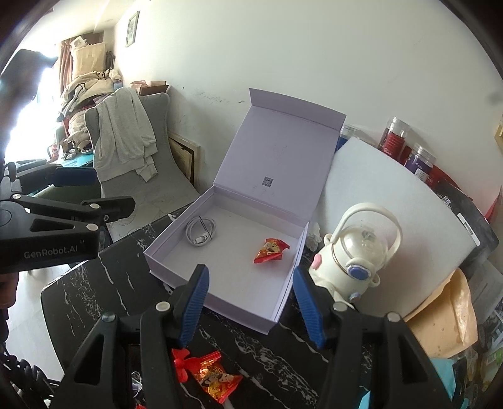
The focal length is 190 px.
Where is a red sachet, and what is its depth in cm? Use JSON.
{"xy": [273, 249], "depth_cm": 35.1}
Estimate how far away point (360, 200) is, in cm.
30.9
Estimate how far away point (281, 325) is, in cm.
27.6
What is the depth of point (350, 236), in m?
0.230
